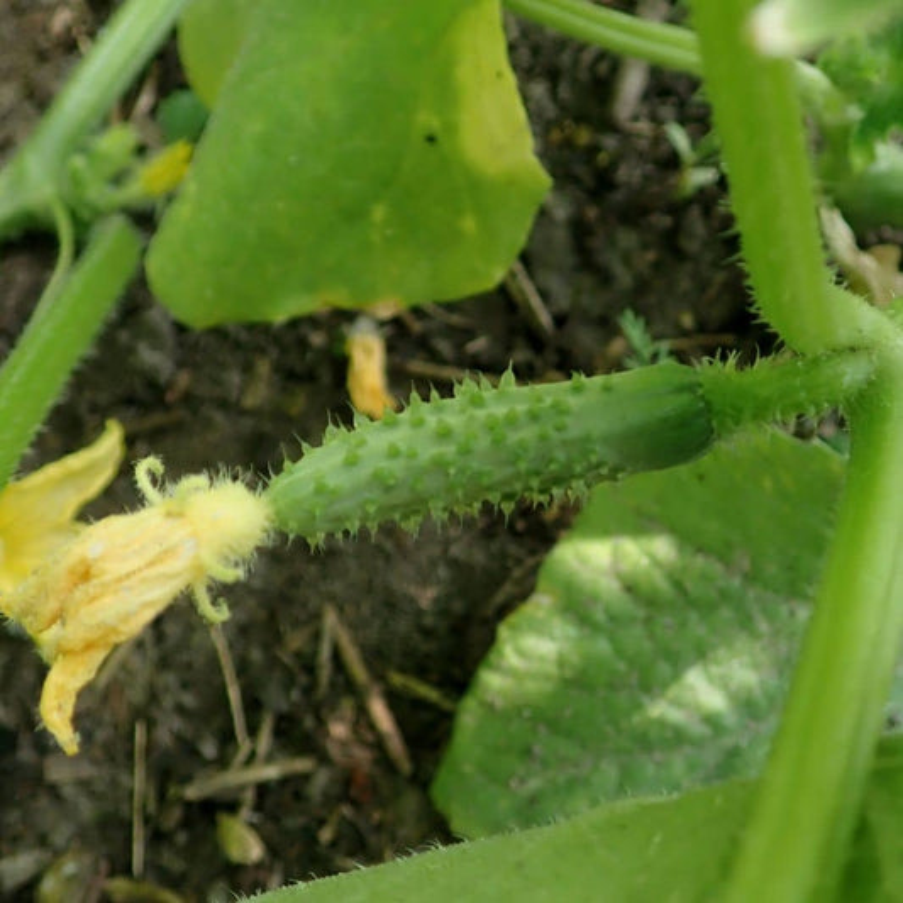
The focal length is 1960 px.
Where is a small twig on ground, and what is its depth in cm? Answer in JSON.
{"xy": [370, 693], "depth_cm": 30.6}
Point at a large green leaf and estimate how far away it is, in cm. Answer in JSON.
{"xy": [648, 641], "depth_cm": 27.8}
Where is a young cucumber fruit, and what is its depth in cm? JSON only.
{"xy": [493, 448], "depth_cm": 20.6}
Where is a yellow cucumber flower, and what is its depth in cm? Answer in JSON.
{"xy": [165, 170], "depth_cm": 28.5}
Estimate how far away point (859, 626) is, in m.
0.187
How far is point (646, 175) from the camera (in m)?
0.320
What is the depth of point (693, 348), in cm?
31.7
